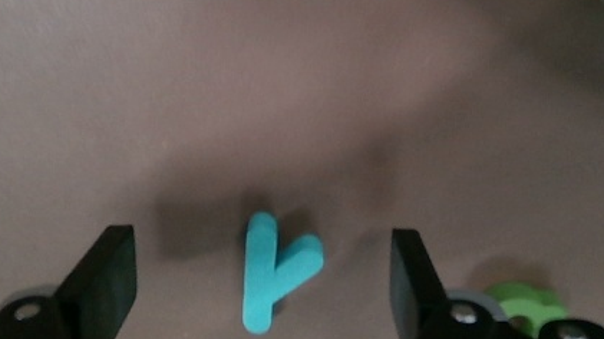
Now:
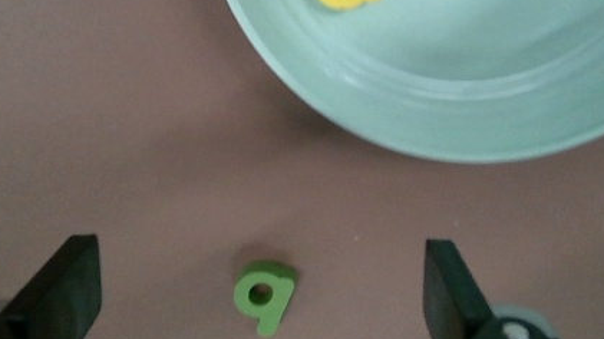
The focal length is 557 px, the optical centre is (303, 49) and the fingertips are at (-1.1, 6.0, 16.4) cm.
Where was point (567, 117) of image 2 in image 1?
out of view
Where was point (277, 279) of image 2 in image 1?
[541, 308]
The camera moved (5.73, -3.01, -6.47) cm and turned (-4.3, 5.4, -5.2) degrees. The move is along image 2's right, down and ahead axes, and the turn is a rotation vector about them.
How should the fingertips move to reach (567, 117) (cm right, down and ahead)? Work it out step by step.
In image 1: out of view, so can't triangulate
Depth by eye ≈ 20.6 cm
Right of the camera = (x - centre x) * depth / focal length = (567 - 303) * 20.6 / 557 = 9.8 cm
Down from the camera = (y - centre y) * depth / focal length = (117 - 49) * 20.6 / 557 = 2.5 cm
From the fingertips = (right, down, depth) - fingertips = (9.8, 2.5, 20.6) - (-1.1, 6.0, 16.4) = (10.9, -3.5, 4.2) cm
Between the fingers? no
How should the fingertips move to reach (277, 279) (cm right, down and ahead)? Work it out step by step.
In image 1: (541, 308)
Lens distortion: small
Without the rotation = (541, 308) rotated by (4.3, -5.4, 5.2) degrees = (454, 268)
Disparity in x = 454 - 277 = 177 px
Pixels from centre = 454 - 303 = 151 px
Depth = (focal length * move right - pixels from centre * move ahead) / disparity = (557 * 5.73 - 151 * (-6.47)) / 177 = (3191.61 - (-976.97)) / 177 = 4168.58 / 177 = 23.6 cm
Right of the camera = (x - centre x) * depth / focal length = (277 - 303) * 23.6 / 557 = -1.1 cm
Down from the camera = (y - centre y) * depth / focal length = (279 - 49) * 23.6 / 557 = 9.7 cm
From the fingertips = (right, down, depth) - fingertips = (-1.1, 9.7, 23.6) - (-1.1, 6.0, 16.4) = (0.0, 3.7, 7.2) cm
Between the fingers? no
